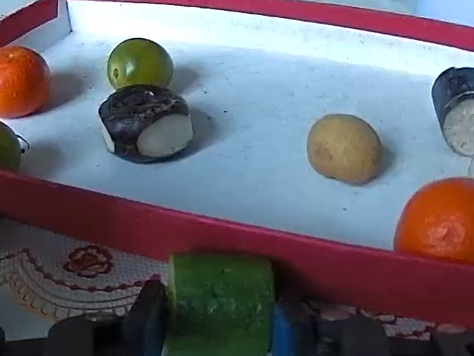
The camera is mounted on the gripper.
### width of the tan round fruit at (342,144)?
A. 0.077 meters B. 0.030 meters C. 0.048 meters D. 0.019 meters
B

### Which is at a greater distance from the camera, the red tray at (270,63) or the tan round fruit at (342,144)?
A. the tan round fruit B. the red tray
B

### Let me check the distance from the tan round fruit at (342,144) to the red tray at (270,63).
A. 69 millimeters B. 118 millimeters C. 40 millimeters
B

